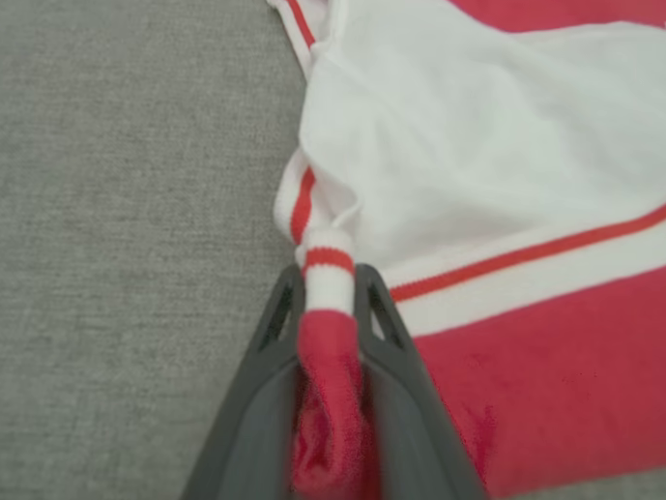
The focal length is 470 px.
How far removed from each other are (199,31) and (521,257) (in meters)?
0.133

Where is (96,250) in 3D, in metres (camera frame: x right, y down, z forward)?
(-0.056, 0.000, 0.113)

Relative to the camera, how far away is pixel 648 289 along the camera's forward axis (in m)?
0.103

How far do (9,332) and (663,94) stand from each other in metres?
0.175

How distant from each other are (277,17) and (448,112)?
8.5 centimetres

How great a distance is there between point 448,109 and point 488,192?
0.029m

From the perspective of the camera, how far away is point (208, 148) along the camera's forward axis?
0.132 metres

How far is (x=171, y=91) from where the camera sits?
0.479ft

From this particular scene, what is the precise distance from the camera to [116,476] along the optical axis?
88mm

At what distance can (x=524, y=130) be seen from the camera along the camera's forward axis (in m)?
0.120

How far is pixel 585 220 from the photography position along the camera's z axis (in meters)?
0.111

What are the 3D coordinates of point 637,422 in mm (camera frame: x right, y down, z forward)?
(59, 34, 90)

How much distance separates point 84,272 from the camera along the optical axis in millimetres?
110

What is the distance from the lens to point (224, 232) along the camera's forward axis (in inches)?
4.60

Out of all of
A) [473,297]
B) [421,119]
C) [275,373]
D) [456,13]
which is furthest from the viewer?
[456,13]

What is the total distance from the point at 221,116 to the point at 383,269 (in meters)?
0.071

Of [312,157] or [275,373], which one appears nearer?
[275,373]

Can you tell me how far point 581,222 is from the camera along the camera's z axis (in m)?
0.111

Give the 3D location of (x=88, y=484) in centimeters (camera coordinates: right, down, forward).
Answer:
(-4.5, 4.3, 8.7)

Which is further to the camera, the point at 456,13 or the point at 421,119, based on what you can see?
the point at 456,13

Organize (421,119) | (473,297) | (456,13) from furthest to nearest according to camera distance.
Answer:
(456,13) → (421,119) → (473,297)

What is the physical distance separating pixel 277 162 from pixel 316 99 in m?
0.020
